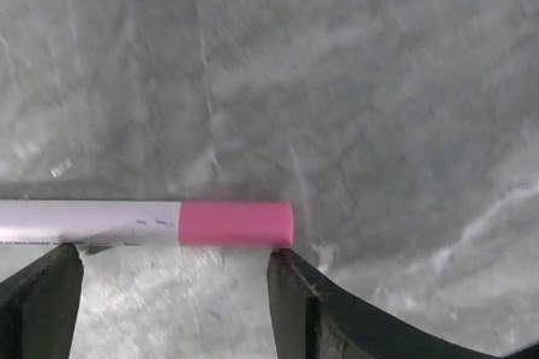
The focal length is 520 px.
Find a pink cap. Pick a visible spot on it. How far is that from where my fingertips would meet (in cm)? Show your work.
Where the fingertips would meet: pixel (172, 262), depth ≈ 14.9 cm
Pink cap: pixel (216, 222), depth ≈ 14.3 cm
Ahead = object depth - fingertip depth = 14.3 - 14.9 = -0.6 cm
Right of the fingertips ≈ 1.2 cm
Down from the fingertips ≈ -1.2 cm
Total distance = √(ahead² + right² + down²) = √((-0.6)² + 1.2² + (-1.2)²) = 1.8 cm
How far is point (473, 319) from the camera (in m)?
0.154
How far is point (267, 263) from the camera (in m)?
0.153
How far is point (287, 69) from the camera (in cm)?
13.1
